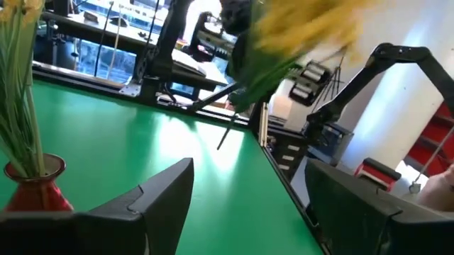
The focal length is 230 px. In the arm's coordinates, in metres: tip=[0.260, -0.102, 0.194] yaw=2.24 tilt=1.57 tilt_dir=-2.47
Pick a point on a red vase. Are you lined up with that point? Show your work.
Red vase: at (37, 195)
Where the gripper would land, going straight down: below the picture
Error right in the picture ≈ -0.151 m
Error up in the picture ≈ 0.076 m
Picture right, in the arm's axes = (cos(yaw), sin(yaw)) = (cos(2.24), sin(2.24)) = (-0.620, 0.784)
Picture up, in the arm's axes = (-sin(yaw), cos(yaw)) = (-0.784, -0.620)
Move = error right × picture right + error up × picture up = -0.151 × (-0.620, 0.784) + 0.076 × (-0.784, -0.620) = (0.034, -0.166) m
New position = tip + move = (0.260, -0.102) + (0.034, -0.166) = (0.294, -0.268) m
Length of the move = √(0.034² + (-0.166)²) = 0.169 m
Lined up (within 0.02 m)? 0.169 ≥ 0.02, so no
